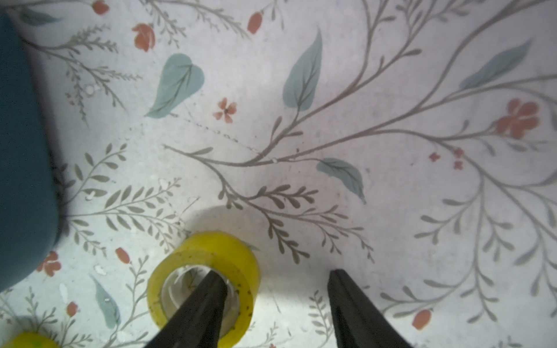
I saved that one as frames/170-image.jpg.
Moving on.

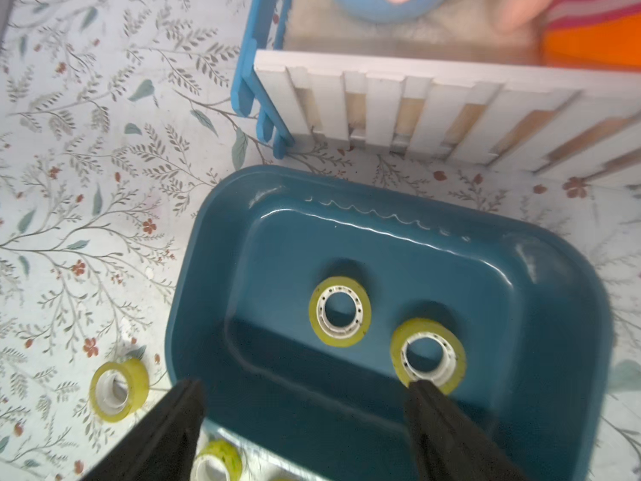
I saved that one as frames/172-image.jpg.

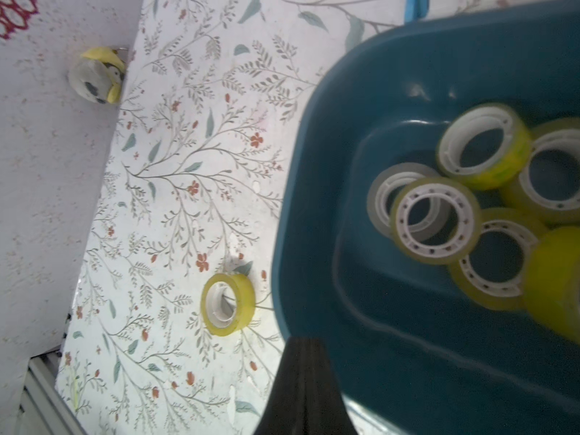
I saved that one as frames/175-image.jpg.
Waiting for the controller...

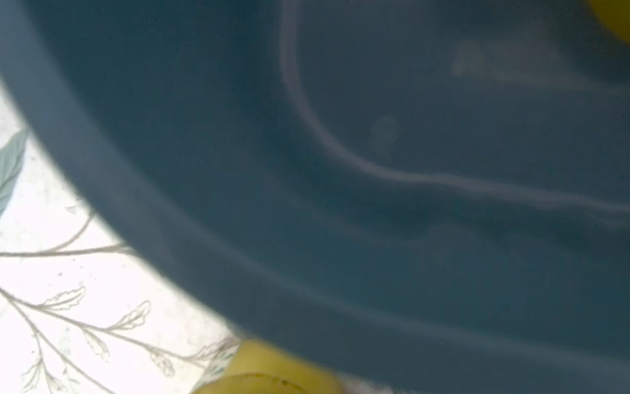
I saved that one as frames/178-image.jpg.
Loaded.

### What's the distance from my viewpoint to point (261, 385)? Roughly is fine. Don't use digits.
eight centimetres

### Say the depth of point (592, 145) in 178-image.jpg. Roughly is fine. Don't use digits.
eight centimetres

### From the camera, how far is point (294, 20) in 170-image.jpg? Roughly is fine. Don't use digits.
eight centimetres

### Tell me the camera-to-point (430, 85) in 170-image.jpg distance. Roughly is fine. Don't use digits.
eight centimetres

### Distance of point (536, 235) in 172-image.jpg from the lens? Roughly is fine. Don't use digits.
sixteen centimetres

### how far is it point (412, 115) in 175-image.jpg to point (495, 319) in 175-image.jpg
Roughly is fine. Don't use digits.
thirteen centimetres

